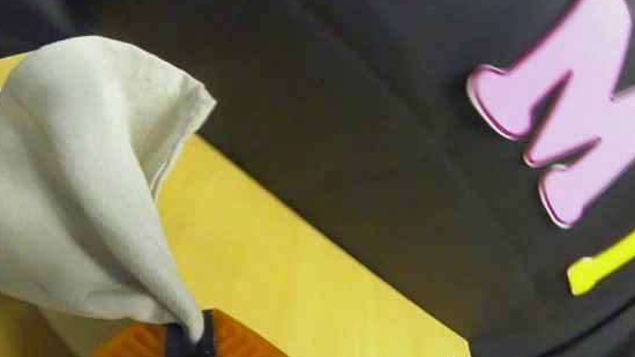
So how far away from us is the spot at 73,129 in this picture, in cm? 11.8 centimeters.
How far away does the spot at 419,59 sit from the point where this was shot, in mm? 344 millimeters.
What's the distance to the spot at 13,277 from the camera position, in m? 0.096 meters.
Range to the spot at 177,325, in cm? 12.1 centimeters.
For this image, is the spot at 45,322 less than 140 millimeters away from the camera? No.
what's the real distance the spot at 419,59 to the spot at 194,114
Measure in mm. 258 millimeters.
